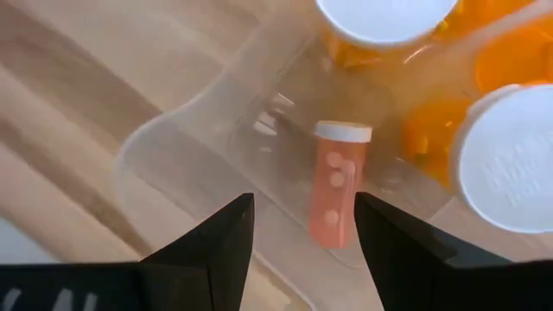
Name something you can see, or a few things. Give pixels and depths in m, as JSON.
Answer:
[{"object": "white cap", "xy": [344, 132], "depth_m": 0.133}]

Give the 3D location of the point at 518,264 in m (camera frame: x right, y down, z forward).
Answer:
(0.034, 0.016, 0.041)

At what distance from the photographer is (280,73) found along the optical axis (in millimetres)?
159

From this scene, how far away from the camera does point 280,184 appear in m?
0.17

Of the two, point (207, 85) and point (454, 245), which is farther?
point (207, 85)

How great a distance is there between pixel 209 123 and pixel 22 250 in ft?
0.54

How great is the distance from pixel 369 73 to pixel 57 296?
6.04 inches

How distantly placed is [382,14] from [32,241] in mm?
258

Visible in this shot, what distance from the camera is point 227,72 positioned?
0.533ft

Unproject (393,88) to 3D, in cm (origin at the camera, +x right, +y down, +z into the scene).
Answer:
(6.0, -3.6, 15.3)

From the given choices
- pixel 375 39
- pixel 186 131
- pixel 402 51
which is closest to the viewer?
pixel 375 39

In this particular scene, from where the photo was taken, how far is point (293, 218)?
0.17 meters

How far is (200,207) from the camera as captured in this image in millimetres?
177

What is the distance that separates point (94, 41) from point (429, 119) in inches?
7.95

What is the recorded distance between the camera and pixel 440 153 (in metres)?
0.15

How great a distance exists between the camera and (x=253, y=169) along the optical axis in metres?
0.17

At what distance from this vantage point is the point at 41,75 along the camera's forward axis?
0.18 m

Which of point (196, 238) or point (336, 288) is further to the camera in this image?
point (336, 288)
